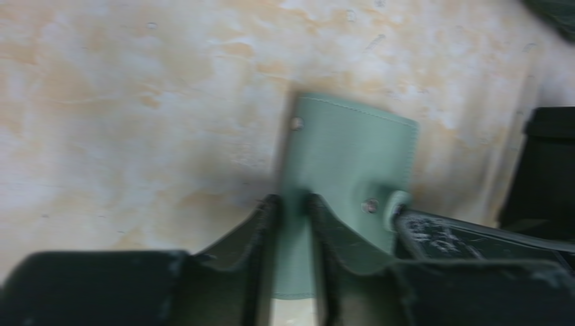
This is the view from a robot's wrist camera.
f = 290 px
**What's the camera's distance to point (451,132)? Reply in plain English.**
The depth of point (451,132) is 8.7 inches.

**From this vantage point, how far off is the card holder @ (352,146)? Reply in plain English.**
The distance from the camera to the card holder @ (352,146) is 6.0 inches.

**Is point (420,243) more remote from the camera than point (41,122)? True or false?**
true

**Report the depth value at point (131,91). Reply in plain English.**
The image puts point (131,91) at a depth of 4.5 inches.

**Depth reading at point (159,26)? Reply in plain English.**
In camera coordinates, point (159,26) has a depth of 4.5 inches.

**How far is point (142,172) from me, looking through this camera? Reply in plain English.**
Seen from the camera, point (142,172) lies at a depth of 4.7 inches.

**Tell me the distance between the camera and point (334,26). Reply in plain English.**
Point (334,26) has a depth from the camera of 6.1 inches.

